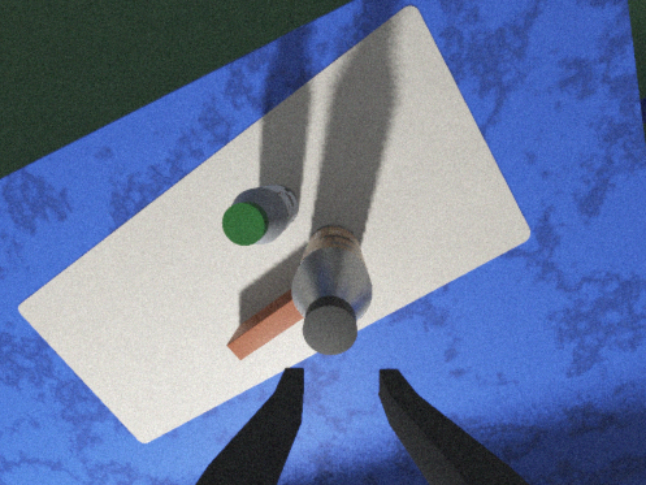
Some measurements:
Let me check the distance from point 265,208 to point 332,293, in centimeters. 8cm
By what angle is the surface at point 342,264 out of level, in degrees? 65°
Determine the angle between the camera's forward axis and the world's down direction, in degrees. 14°
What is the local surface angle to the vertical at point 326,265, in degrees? 25°
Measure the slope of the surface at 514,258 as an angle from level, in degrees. 1°
